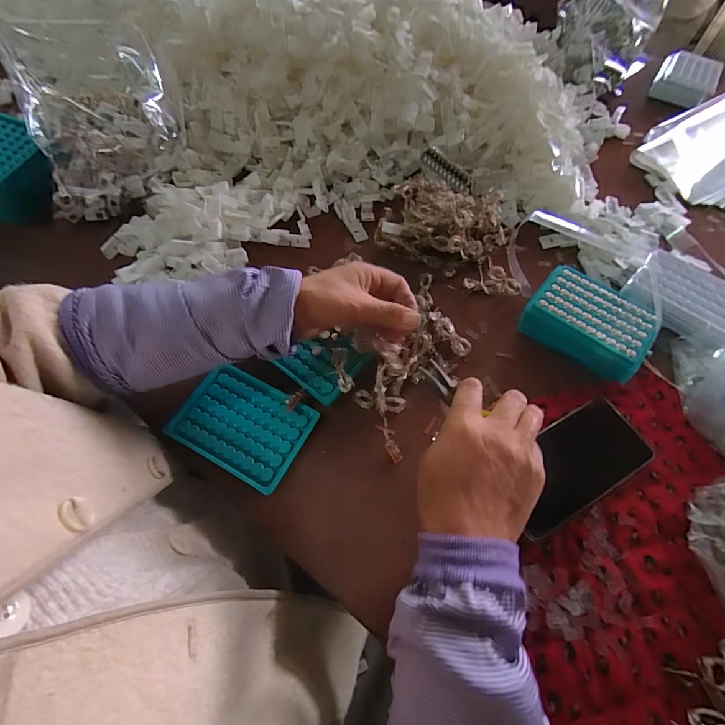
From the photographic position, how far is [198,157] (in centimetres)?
55.5

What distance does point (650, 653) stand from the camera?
29.3 centimetres

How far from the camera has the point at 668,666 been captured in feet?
0.94

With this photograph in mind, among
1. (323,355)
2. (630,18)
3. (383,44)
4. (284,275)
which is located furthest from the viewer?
(630,18)

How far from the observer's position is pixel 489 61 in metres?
0.57

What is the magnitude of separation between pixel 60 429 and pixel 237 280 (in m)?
0.17

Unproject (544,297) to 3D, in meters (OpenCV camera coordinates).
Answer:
(0.217, -0.077, 0.429)

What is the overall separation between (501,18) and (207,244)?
2.143 ft

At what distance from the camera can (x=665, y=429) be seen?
39.2cm

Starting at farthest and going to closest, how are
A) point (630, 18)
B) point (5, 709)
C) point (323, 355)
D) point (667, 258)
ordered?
point (630, 18)
point (667, 258)
point (323, 355)
point (5, 709)

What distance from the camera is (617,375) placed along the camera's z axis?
1.324ft

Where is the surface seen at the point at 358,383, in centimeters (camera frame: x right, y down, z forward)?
(-0.4, 2.3, 39.5)

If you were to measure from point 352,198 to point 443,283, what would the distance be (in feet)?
0.70

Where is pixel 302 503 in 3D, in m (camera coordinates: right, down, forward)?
(-0.061, 0.143, 0.367)

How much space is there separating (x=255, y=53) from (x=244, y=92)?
5.6 centimetres

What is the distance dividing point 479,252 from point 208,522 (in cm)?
44.5

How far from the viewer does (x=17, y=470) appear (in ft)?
0.71

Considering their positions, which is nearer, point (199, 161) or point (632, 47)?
point (199, 161)

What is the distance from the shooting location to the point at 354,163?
54.2 centimetres

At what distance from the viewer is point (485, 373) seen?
1.394 feet

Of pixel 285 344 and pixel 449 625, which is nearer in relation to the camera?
pixel 449 625

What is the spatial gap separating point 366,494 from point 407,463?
5.2cm

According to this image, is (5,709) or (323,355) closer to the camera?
(5,709)
